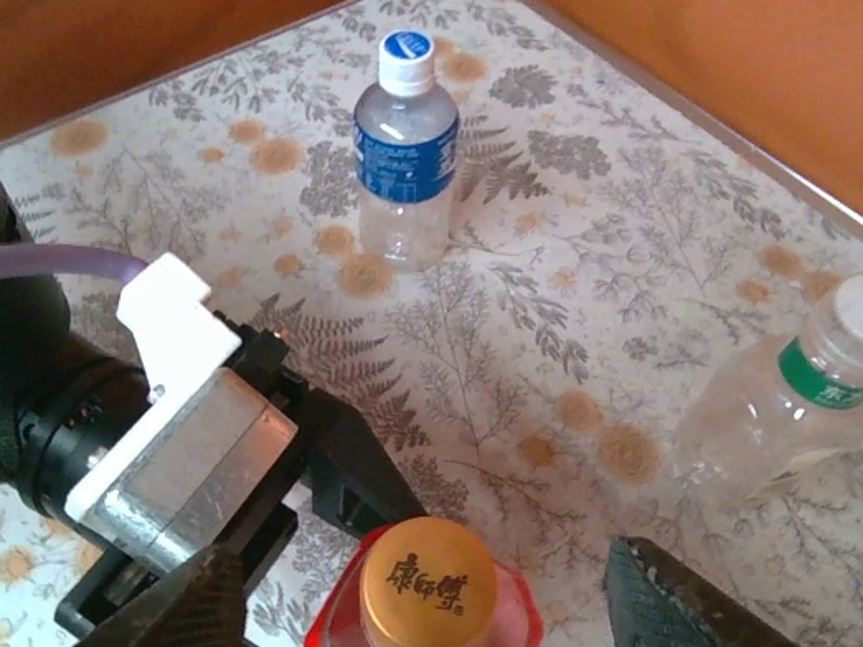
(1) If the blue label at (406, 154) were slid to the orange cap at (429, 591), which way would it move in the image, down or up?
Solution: Down.
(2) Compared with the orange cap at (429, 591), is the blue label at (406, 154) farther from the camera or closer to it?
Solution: Farther.
